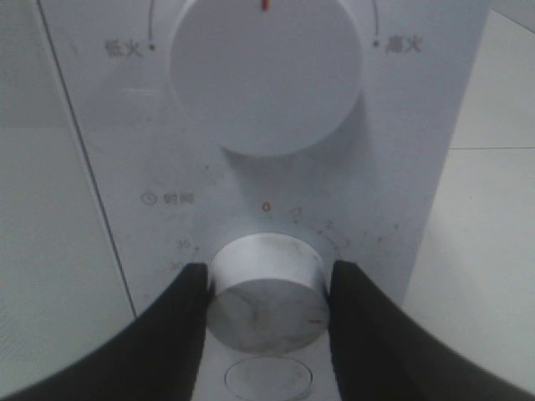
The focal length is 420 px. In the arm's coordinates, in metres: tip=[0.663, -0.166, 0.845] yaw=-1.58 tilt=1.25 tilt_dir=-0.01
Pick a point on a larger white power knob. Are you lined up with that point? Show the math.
Larger white power knob: pixel (266, 75)
Spot straight below the gripper: (267, 292)
Gap right in the image ~ -0.001 m
Gap up in the image ~ 0.004 m
Image right, in the arm's axes = (cos(yaw), sin(yaw)) = (cos(-1.58), sin(-1.58)) = (-0.009, -1.000)
Image up, in the arm's axes = (-sin(yaw), cos(yaw)) = (1.000, -0.009)
Move = gap right * image right + gap up * image up = -0.001 * (-0.009, -1.000) + 0.004 * (1.000, -0.009) = (0.004, 0.001) m
Target = tip + move = (0.663, -0.166) + (0.004, 0.001) = (0.667, -0.165) m
Length of the move = sqrt(0.004**2 + 0.001**2) = 0.004 m
Lined up (within 0.02 m)? 0.004 < 0.02, so yes
